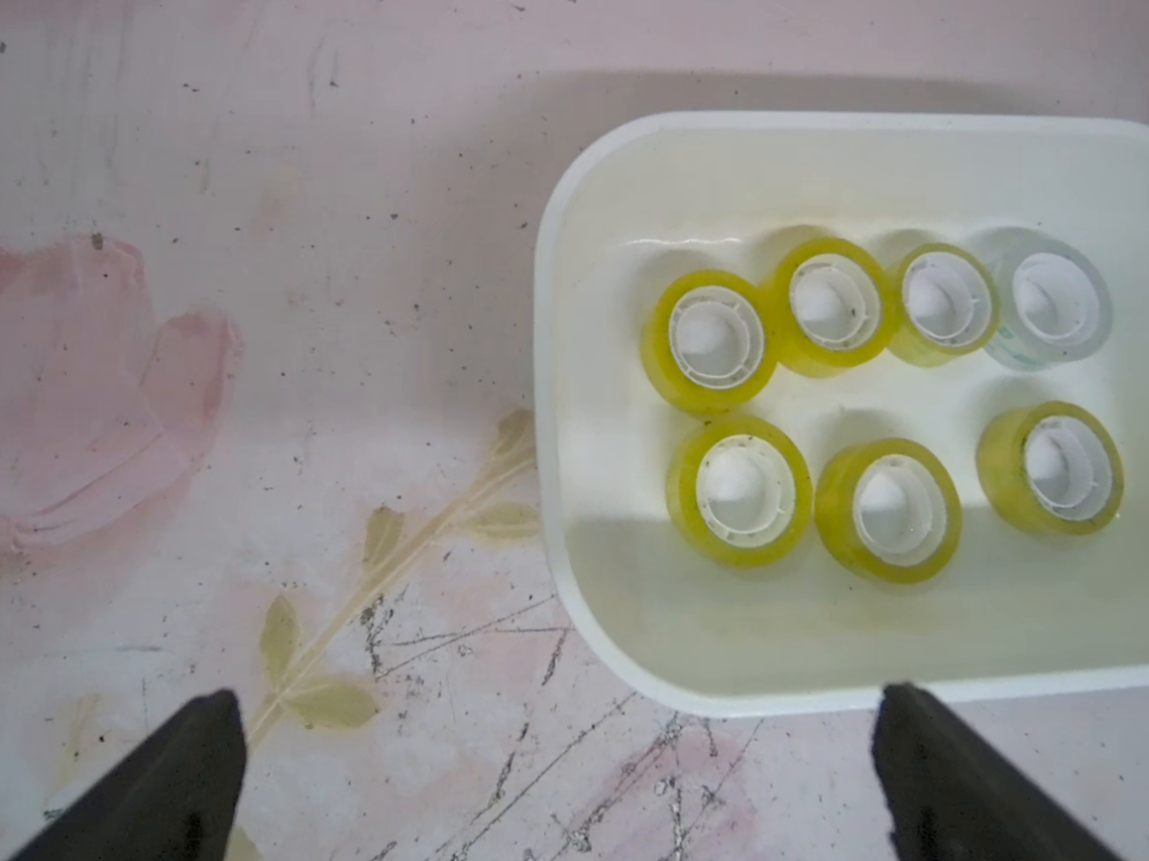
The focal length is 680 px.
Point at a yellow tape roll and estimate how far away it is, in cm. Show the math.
Pixel: (735, 483)
Opposite edges: (684, 535), (798, 450)
Apparent size = √((798 - 684)² + (535 - 450)²) = 142 px
Actual size ≈ 5.0 cm
Distance = focal length · actual size / apparent size = 680 · 5.0 / 142 = 23.9 cm
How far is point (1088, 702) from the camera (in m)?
0.254
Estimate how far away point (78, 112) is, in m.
0.262
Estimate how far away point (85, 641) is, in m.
0.224
